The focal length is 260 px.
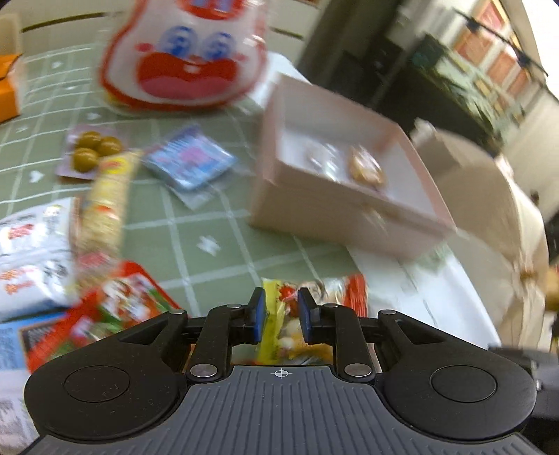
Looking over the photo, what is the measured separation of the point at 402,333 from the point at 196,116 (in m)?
0.303

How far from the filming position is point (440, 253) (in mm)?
294

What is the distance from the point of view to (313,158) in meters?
0.303

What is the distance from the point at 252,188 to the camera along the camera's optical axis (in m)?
0.241

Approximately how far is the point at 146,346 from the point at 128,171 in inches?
6.20

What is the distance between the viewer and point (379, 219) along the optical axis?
193 millimetres

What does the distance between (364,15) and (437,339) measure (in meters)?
3.165

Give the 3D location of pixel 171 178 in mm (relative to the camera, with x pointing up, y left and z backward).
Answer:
(44, 90, -202)

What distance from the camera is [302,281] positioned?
20.3cm

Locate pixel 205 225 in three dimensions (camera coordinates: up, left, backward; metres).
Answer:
(0.004, 0.058, -0.200)

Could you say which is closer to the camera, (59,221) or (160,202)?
(59,221)

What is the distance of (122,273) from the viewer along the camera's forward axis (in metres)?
0.132

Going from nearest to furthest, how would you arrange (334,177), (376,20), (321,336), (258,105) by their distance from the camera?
(321,336) → (334,177) → (258,105) → (376,20)

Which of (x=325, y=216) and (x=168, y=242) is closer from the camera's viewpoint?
(x=168, y=242)

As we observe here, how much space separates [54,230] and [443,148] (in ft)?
2.459

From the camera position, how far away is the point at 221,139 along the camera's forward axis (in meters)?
0.272

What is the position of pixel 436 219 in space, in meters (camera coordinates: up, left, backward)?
(0.011, -0.149, -0.216)

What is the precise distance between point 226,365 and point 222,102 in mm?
306

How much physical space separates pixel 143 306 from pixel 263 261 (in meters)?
0.098

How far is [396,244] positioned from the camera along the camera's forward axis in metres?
0.242

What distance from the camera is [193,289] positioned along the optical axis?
16.6 centimetres

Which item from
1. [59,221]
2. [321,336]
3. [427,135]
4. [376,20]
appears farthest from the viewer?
[376,20]

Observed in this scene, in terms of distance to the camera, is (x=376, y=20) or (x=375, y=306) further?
(x=376, y=20)
